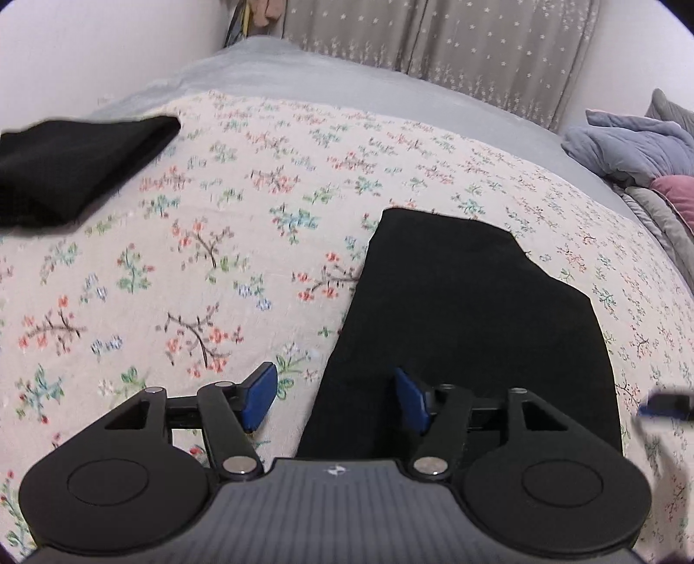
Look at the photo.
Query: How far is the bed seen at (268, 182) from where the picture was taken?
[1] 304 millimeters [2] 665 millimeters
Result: 1
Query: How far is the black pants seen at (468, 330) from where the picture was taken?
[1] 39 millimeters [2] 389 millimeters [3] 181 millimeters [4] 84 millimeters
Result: 3
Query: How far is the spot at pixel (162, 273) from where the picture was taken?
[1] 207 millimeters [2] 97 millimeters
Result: 1
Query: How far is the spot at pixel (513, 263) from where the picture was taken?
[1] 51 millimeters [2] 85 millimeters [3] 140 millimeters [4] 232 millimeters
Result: 4
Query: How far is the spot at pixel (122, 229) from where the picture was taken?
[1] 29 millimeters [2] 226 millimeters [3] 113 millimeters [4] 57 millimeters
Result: 2
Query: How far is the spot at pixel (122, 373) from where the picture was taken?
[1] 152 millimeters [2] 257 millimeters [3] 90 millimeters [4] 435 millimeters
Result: 1
